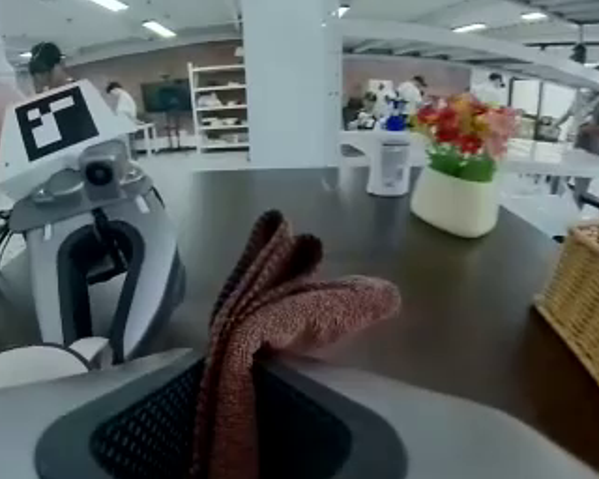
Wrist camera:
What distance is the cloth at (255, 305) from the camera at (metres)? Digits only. 0.102
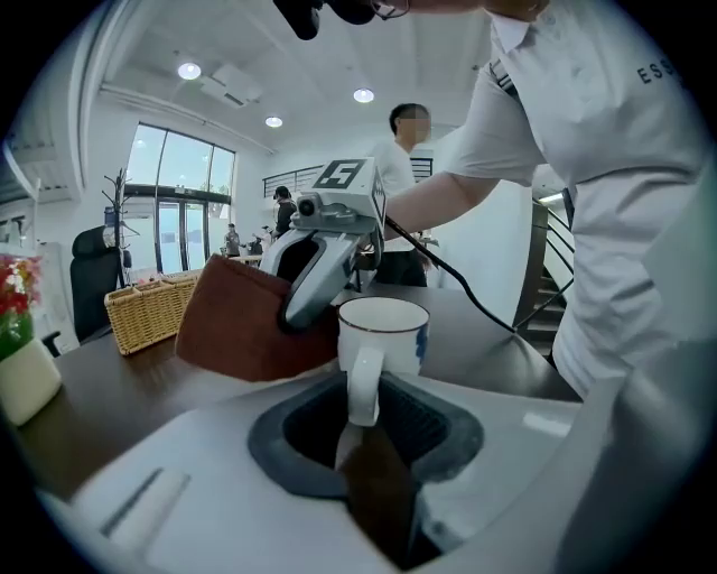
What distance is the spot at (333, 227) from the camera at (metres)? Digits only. 0.157
